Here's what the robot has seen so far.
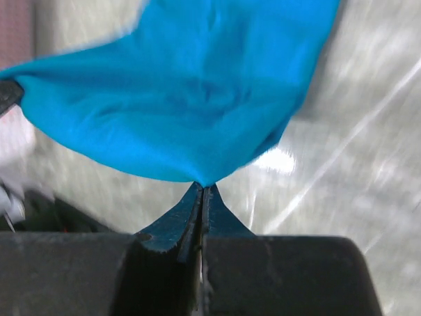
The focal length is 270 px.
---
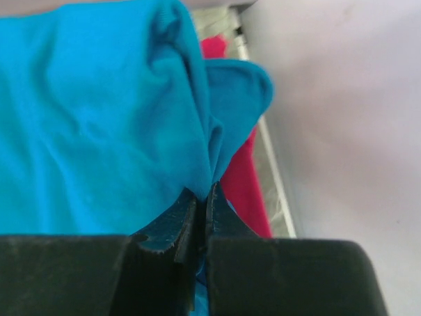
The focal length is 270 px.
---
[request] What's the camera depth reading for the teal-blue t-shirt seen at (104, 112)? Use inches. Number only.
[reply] 5.9
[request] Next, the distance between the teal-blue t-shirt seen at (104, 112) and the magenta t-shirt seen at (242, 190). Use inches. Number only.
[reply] 3.8
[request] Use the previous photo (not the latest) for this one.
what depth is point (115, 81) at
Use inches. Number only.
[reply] 9.7
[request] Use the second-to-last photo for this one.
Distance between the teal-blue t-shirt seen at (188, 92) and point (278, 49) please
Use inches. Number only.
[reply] 3.5
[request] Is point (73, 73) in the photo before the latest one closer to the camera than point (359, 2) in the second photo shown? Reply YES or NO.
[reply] NO
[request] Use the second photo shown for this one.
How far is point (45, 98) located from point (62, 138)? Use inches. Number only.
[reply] 1.0
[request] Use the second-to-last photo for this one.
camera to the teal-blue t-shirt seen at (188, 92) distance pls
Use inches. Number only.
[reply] 9.8
